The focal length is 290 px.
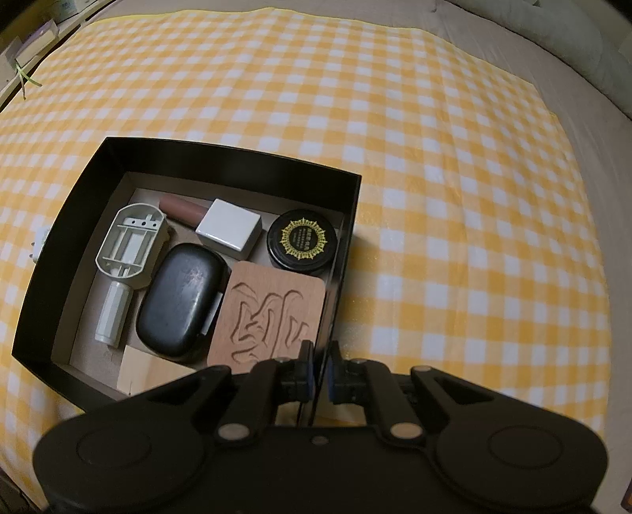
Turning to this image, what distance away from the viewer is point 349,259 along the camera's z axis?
22.3 cm

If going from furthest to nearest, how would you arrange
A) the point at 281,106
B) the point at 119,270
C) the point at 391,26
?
the point at 391,26 > the point at 281,106 > the point at 119,270

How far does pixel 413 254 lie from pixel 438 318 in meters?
0.055

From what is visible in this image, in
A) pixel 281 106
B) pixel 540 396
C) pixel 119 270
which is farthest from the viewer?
pixel 281 106

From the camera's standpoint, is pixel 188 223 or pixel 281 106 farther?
pixel 281 106

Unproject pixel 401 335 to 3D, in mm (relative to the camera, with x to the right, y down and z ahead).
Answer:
(59, 45, 208)

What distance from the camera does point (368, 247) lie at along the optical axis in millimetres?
227

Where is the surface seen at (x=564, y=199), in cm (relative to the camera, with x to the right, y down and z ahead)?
(32.2, -10.0, 28.2)

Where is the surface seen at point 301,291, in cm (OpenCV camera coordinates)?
(-1.3, 1.1, 19.0)

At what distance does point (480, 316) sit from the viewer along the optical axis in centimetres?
21.8

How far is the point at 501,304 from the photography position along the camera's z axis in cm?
22.3

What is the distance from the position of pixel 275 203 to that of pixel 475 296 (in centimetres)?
17.9

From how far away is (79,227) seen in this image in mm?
165

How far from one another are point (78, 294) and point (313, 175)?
207mm

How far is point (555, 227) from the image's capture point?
0.262m

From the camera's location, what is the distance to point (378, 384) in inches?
3.11

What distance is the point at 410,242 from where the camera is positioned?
0.761ft

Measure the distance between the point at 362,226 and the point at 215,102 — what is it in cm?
21.8

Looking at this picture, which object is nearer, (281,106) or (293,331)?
(293,331)

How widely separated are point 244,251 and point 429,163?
0.196m

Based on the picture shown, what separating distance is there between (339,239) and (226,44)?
35.9 centimetres

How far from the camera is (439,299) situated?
0.219 m
